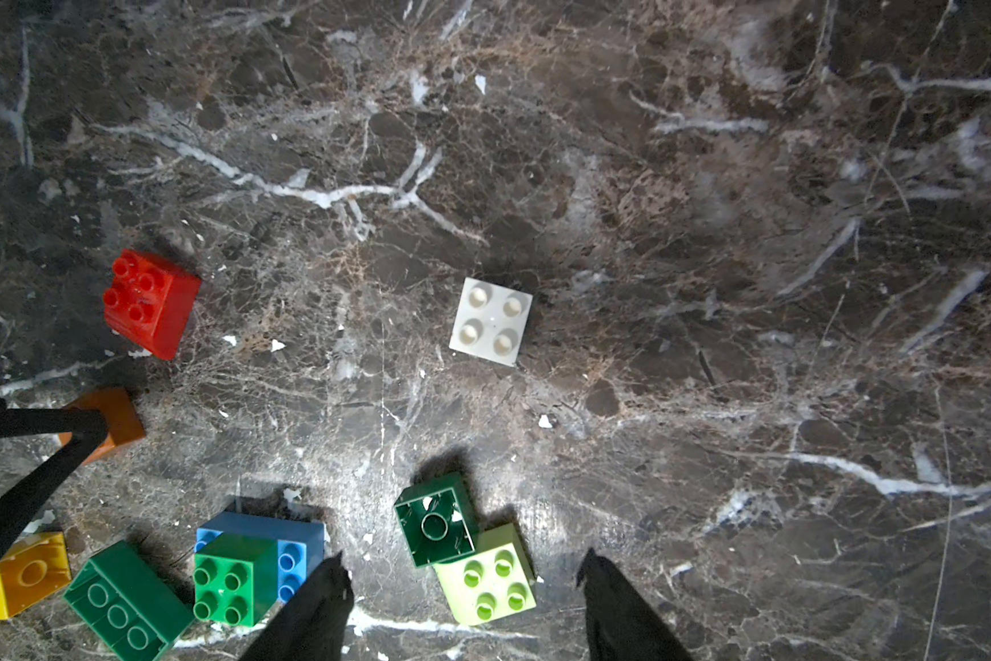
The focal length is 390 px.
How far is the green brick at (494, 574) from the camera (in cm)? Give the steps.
True size ~ 4.5 cm
Edges: (444, 593), (528, 562)
Size in pixels = sqrt((528 - 444)**2 + (593 - 562)**2) = 90 px
Depth = focal length * true size / size in pixels = 390 * 4.5 / 90 = 19.5 cm
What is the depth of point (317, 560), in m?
0.21
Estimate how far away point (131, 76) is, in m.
0.21
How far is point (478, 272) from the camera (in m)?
0.20
